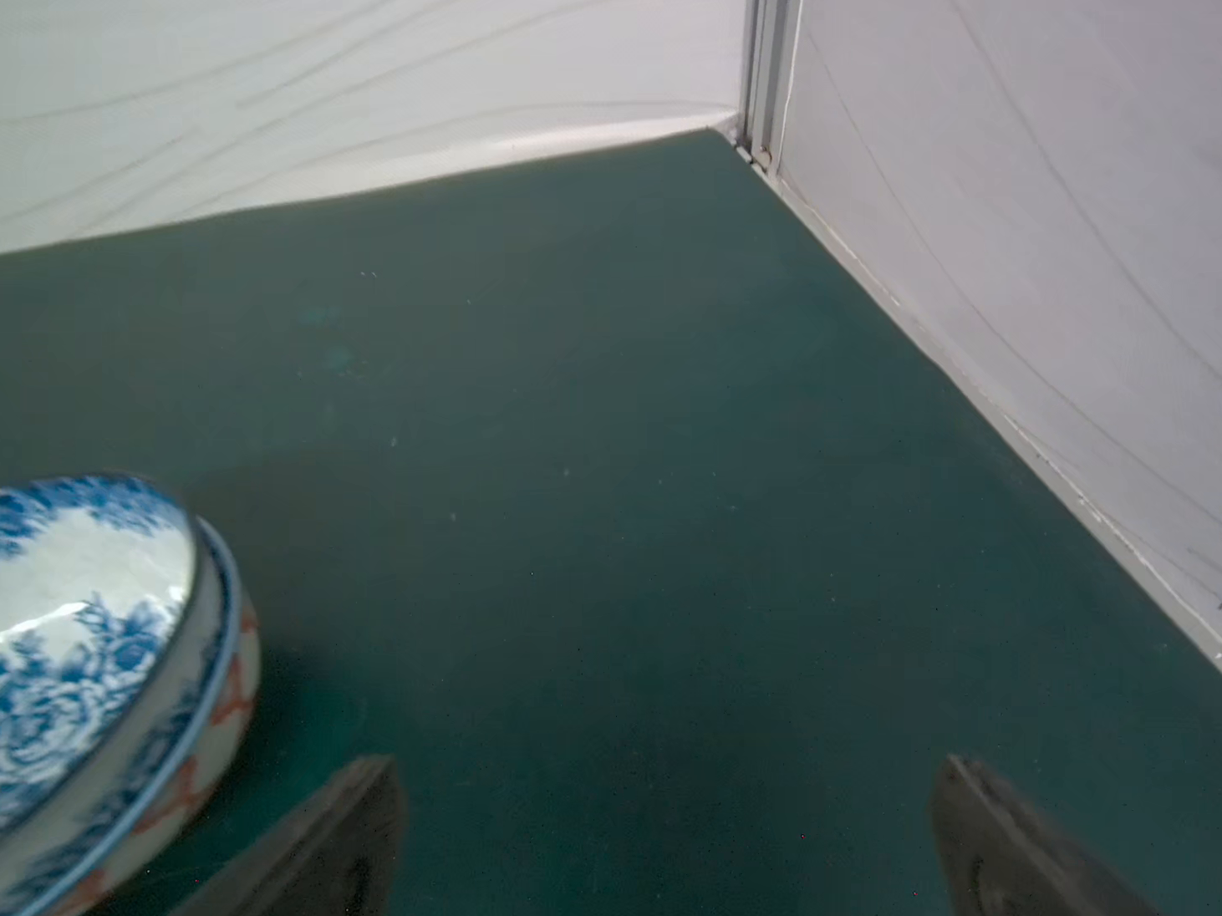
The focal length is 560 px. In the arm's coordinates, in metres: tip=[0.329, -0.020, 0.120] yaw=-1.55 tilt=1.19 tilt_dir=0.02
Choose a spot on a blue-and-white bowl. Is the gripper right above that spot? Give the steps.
Blue-and-white bowl: at (8, 679)
Going straight down, the gripper lands at: (658, 900)
Gap right in the image ~ -0.201 m
Gap up in the image ~ 0.045 m
Image right, in the arm's axes = (cos(yaw), sin(yaw)) = (cos(-1.55), sin(-1.55)) = (0.021, -1.000)
Image up, in the arm's axes = (-sin(yaw), cos(yaw)) = (1.000, 0.021)
Move = gap right * image right + gap up * image up = -0.201 * (0.021, -1.000) + 0.045 * (1.000, 0.021) = (0.041, 0.202) m
Target = tip + move = (0.329, -0.020) + (0.041, 0.202) = (0.370, 0.182) m
Length of the move = sqrt(0.041**2 + 0.202**2) = 0.206 m
Lined up (within 0.02 m)? 0.206 >= 0.02, so no
